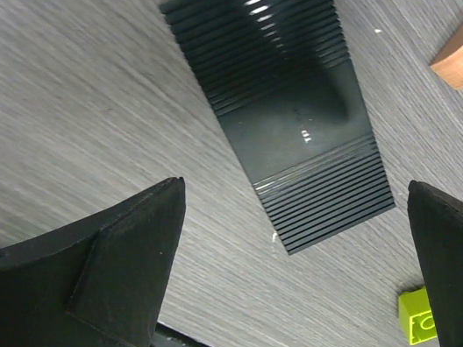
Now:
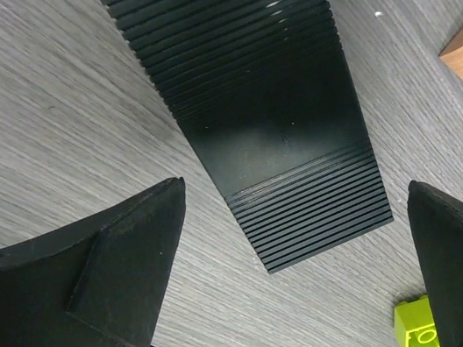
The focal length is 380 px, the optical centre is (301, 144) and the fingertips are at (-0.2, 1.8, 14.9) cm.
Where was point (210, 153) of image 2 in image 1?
[242, 146]
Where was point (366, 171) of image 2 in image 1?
[370, 161]
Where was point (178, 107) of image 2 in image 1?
[219, 105]
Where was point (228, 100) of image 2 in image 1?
[259, 100]
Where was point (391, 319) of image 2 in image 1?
[396, 309]
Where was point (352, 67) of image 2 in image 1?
[358, 74]
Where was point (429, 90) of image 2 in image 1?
[422, 95]
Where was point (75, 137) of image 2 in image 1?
[127, 135]
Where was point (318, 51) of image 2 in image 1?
[331, 60]
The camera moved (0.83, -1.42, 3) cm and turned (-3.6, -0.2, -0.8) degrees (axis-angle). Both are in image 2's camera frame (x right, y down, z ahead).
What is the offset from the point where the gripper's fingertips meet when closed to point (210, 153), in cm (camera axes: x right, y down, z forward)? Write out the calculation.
Same point in image 1: (242, 146)
Lens distortion: small
Corrected for the turn = (242, 146) rotated by (3.6, 0.2, 0.8) degrees = (243, 121)
Shift in x = 243 - 210 = 33 px
Pixels from centre = 243 - 301 = -58 px
Depth = (focal length * move right - pixels from centre * move ahead) / shift = (380 * 0.83 - (-58) * 3) / 33 = (315.4 - (-174)) / 33 = 489.4 / 33 = 14.8 cm
Right of the camera = (x - centre x) * depth / focal length = (210 - 301) * 14.8 / 380 = -3.5 cm
Down from the camera = (y - centre y) * depth / focal length = (153 - 144) * 14.8 / 380 = 0.4 cm
From the fingertips = (right, down, depth) - fingertips = (-3.5, 0.4, 14.8) - (-0.2, 1.8, 14.9) = (-3.3, -1.4, -0.1) cm
Between the fingers? maybe
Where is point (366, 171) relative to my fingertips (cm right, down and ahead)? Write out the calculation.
Same point in image 1: (370, 161)
Lens distortion: small
Corrected for the turn = (370, 161) rotated by (3.6, 0.2, 0.8) degrees = (371, 138)
Shift in y = 138 - 171 = -33 px
Pixels from centre = 138 - 144 = -6 px
Depth = (focal length * move down - pixels from centre * move ahead) / shift = (380 * (-1.42) - (-6) * 3) / (-33) = (-539.6 - (-18)) / (-33) = -521.6 / (-33) = 15.8 cm
Right of the camera = (x - centre x) * depth / focal length = (366 - 301) * 15.8 / 380 = 2.7 cm
Down from the camera = (y - centre y) * depth / focal length = (171 - 144) * 15.8 / 380 = 1.1 cm
From the fingertips = (right, down, depth) - fingertips = (2.7, 1.1, 15.8) - (-0.2, 1.8, 14.9) = (2.9, -0.7, 0.9) cm
Between the fingers? maybe
